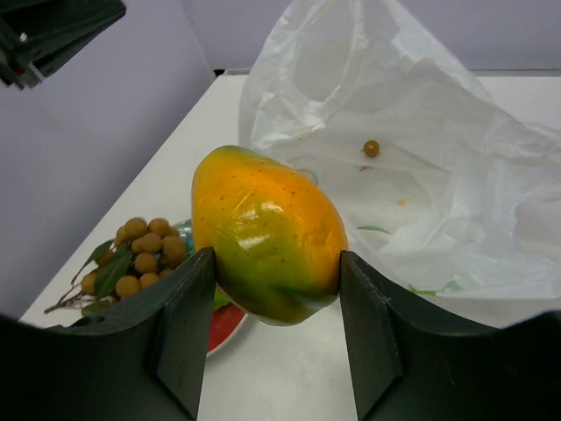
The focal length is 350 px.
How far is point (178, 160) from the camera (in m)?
0.65
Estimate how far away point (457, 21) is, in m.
0.56
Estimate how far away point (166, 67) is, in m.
0.75
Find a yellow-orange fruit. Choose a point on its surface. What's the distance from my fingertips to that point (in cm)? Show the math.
Where the fingertips would meet: pixel (277, 257), depth ≈ 14.9 cm
Yellow-orange fruit: pixel (263, 228), depth ≈ 13.3 cm
Ahead = object depth - fingertip depth = 13.3 - 14.9 = -1.6 cm
Right of the fingertips ≈ -0.5 cm
Down from the fingertips ≈ -1.3 cm
Straight-line distance = √(ahead² + right² + down²) = √((-1.6)² + (-0.5)² + (-1.3)²) = 2.1 cm
